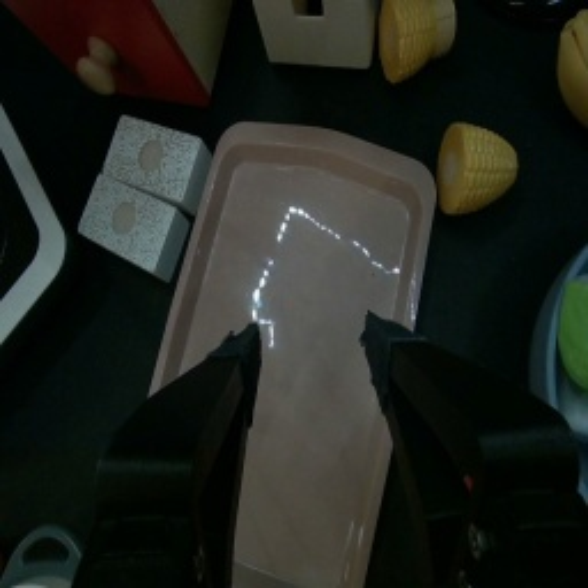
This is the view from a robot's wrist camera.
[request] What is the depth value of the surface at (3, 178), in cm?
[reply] 25
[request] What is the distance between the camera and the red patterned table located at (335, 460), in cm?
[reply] Not in frame.
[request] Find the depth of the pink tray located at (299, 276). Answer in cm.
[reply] 23
